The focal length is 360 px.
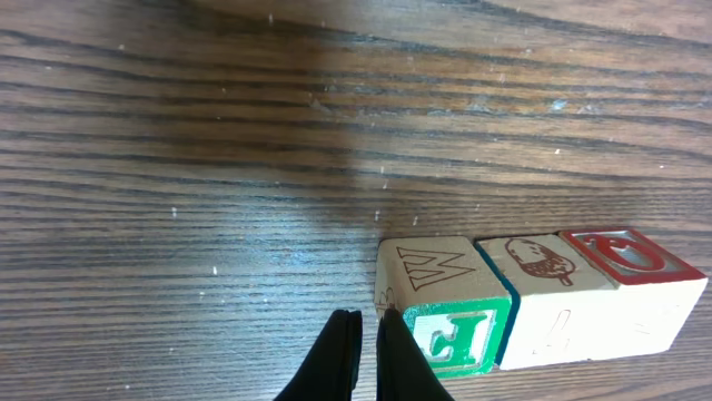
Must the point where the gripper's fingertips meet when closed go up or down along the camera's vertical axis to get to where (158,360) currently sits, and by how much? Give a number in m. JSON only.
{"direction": "down", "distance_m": 0.022}

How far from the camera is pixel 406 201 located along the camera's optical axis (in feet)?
0.366

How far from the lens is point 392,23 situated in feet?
0.290

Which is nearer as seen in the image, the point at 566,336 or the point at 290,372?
the point at 566,336

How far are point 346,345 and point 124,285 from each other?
3.04 inches

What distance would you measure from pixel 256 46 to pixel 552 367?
17.5 cm

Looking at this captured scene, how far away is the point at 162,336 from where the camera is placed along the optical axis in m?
0.121

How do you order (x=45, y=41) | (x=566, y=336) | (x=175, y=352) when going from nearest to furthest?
(x=45, y=41), (x=566, y=336), (x=175, y=352)

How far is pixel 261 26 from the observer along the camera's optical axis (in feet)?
0.277

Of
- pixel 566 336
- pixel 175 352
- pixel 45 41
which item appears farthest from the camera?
pixel 175 352

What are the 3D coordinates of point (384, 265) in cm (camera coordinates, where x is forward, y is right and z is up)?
(11.1, 0.8, -2.0)

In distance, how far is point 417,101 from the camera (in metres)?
0.098

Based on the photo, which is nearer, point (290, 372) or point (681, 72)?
point (681, 72)

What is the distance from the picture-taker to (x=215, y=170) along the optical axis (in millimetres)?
98

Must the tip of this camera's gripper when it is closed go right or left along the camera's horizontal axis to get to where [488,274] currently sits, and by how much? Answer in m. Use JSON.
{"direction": "right", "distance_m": 0.038}

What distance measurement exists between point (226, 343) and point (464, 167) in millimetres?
101

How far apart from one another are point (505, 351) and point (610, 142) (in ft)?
0.238

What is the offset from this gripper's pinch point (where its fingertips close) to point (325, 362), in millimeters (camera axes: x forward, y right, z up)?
(-29, -5, 4)

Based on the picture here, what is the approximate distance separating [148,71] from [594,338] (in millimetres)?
141

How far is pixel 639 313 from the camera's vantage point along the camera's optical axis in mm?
105

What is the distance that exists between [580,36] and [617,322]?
0.082 meters

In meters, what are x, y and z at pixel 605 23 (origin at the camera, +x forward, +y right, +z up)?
(0.096, 0.067, 0.048)

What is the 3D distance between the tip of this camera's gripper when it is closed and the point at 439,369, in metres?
0.027

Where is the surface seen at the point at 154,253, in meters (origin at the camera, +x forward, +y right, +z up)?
(0.107, -0.060, -0.015)

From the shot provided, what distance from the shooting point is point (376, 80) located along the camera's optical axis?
0.308ft

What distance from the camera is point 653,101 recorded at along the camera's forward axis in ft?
0.356

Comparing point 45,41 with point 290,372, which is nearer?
point 45,41
